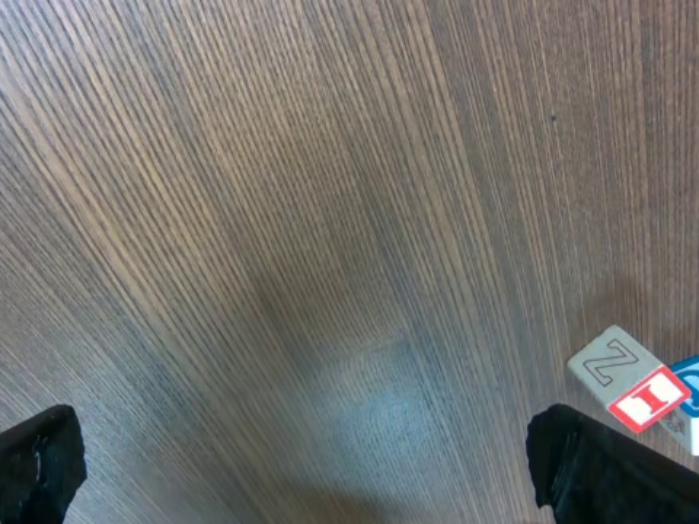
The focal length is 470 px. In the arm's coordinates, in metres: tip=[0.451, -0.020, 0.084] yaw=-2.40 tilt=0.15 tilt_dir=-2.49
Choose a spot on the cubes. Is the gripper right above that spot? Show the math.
Cubes: pixel (647, 393)
Spot straight below the gripper: (276, 238)
Gap right in the image: about 0.156 m
Gap up in the image: about -0.067 m
Image right, in the arm's axes = (cos(yaw), sin(yaw)) = (cos(-2.40), sin(-2.40)) = (-0.737, -0.675)
Image up, in the arm's axes = (-sin(yaw), cos(yaw)) = (0.675, -0.737)
Move = gap right * image right + gap up * image up = 0.156 * (-0.737, -0.675) + (-0.067) * (0.675, -0.737) = (-0.160, -0.056) m
Target = tip + move = (0.451, -0.020) + (-0.160, -0.056) = (0.291, -0.076) m
Distance to move = sqrt((-0.160)^2 + (-0.056)^2) = 0.170 m
Lined up (within 0.02 m)? 0.170 >= 0.02, so no
